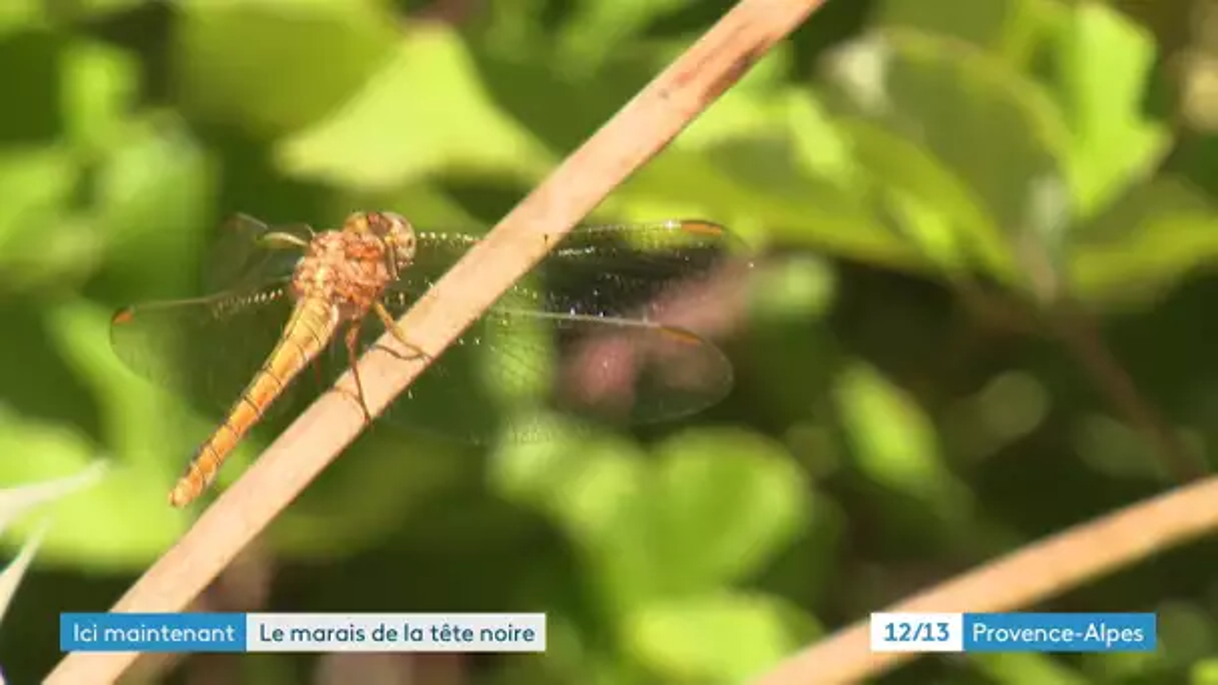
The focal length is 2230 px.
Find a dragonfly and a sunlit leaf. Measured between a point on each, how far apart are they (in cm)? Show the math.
Dragonfly: at (393, 273), depth ~ 22.1 cm
Sunlit leaf: at (415, 125), depth ~ 22.4 cm
Difference across the image ~ 1.5 cm
Depth difference = 22.4 - 22.1 = 0.3 cm
Straight-line distance = sqrt(difference across the image**2 + depth difference**2) = sqrt(1.5**2 + 0.3**2) = 1.5 cm
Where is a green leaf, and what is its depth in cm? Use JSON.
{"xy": [670, 507], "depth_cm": 25.1}
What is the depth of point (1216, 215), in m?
0.21
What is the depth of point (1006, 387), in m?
0.26
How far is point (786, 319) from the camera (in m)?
0.26
